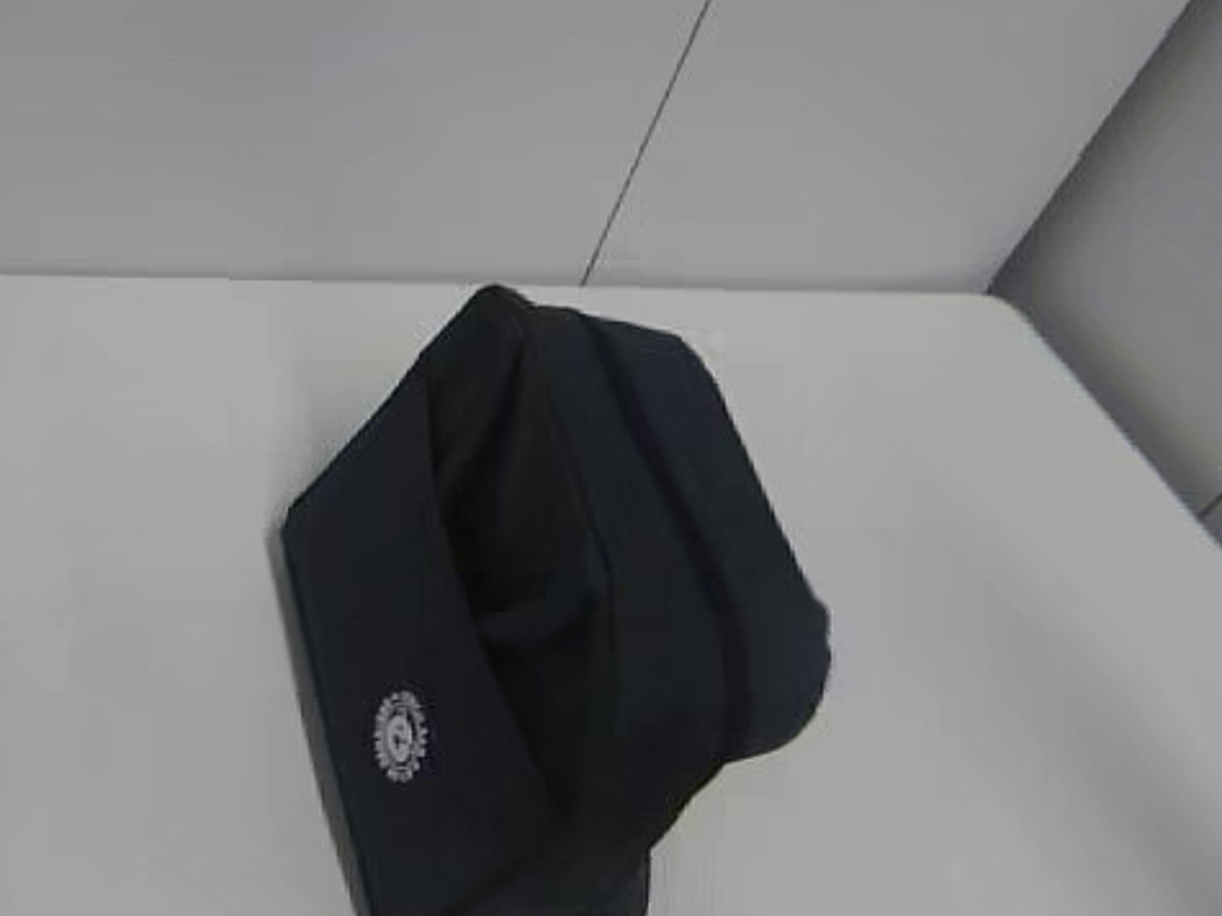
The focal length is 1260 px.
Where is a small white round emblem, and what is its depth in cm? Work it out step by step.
Position in the image: (405, 737)
Edges: (401, 690), (401, 783)
Size in pixels = 783 - 690 = 93 px
Physical size: about 3.1 cm
Distance from the camera = focal length * physical size / size in pixels = 1260 * 3.1 / 93 = 42.0 cm
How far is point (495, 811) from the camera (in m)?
0.393
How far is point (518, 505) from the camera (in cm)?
41.5
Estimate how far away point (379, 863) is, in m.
0.425
